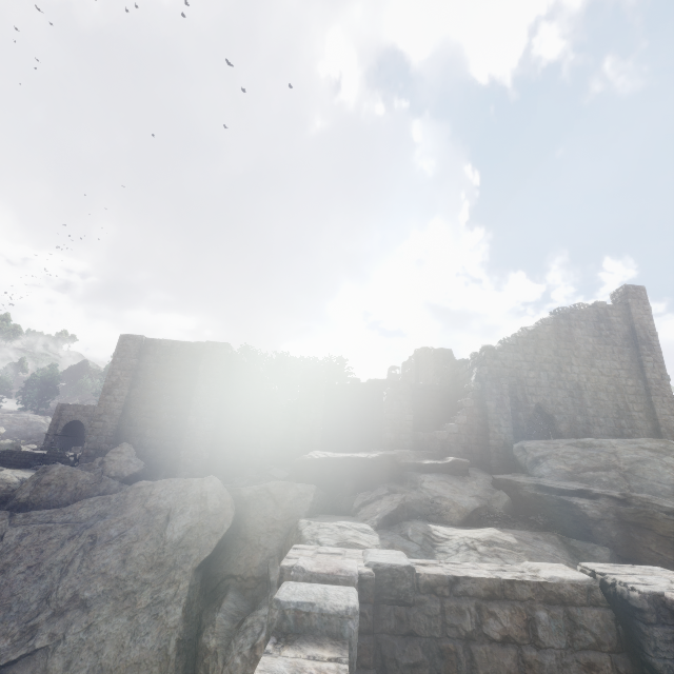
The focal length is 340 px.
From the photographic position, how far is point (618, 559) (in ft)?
34.2

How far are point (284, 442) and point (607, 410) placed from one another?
17.7 metres

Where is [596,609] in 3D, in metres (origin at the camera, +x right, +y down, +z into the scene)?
(3.44, 3.61, 4.46)

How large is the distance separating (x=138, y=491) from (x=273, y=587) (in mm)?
6326

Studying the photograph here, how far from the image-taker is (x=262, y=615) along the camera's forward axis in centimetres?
866

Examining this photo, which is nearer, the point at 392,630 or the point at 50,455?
the point at 392,630

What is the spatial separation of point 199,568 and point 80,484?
23.6ft

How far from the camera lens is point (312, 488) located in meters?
12.2

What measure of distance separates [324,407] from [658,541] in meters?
16.5

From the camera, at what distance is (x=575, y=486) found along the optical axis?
1228cm

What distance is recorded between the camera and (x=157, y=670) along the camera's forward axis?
8.30 meters

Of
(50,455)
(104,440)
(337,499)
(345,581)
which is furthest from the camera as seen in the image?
(50,455)

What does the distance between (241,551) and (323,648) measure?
31.9 ft

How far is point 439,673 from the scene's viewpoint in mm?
4316

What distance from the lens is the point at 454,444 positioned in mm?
17438

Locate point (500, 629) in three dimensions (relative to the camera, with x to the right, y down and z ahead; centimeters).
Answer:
(216, 385, 444)

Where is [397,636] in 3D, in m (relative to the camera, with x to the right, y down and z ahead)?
(0.80, 3.96, 4.46)

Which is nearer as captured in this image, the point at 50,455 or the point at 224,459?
the point at 224,459

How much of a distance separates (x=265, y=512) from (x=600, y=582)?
949 cm

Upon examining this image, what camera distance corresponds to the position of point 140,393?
1752 cm

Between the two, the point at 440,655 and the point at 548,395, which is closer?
the point at 440,655

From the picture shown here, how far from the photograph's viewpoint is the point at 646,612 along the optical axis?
14.0 feet

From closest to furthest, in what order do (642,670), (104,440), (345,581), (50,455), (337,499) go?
1. (345,581)
2. (642,670)
3. (337,499)
4. (104,440)
5. (50,455)
